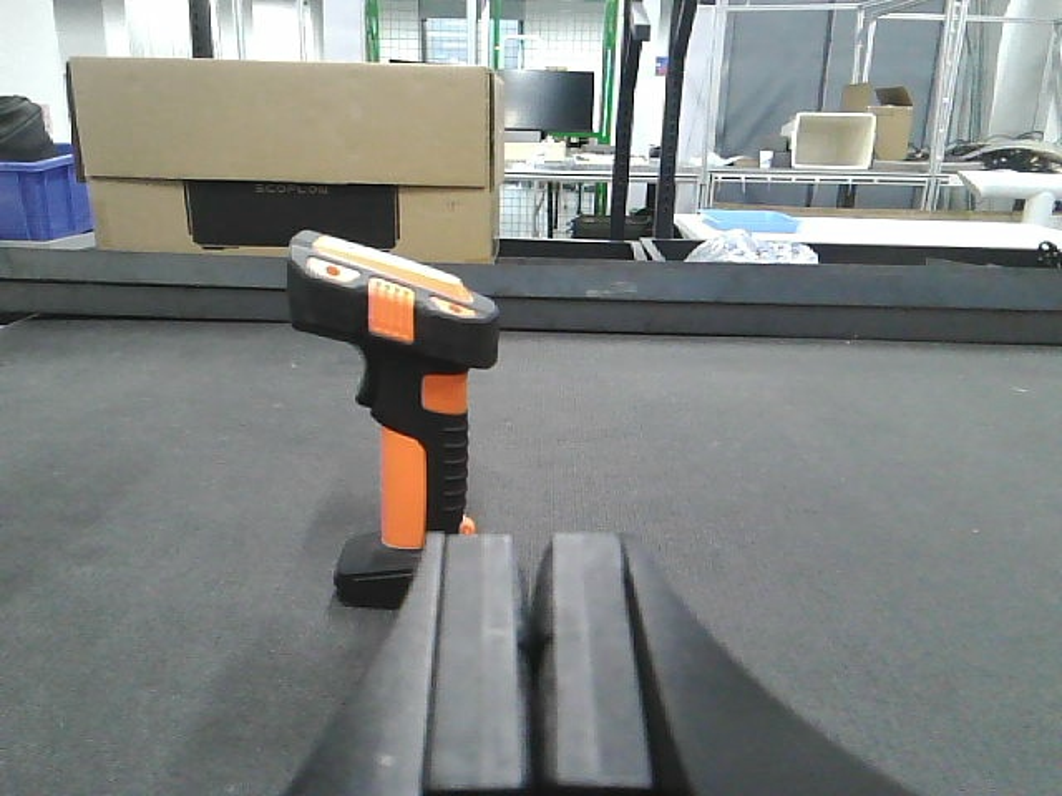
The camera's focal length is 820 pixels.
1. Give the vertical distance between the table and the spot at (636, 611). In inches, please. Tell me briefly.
It's 7.4 in up.
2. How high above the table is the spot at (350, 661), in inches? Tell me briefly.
Its height is 0.0 in.
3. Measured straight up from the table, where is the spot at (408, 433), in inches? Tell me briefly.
It's 3.5 in up.
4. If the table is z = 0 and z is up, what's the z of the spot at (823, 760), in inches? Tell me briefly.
It's 7.4 in up.
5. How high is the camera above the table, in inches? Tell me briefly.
It's 9.5 in up.
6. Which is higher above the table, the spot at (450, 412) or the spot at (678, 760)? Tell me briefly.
It's the spot at (678, 760).
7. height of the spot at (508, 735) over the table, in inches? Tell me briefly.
It's 7.3 in up.
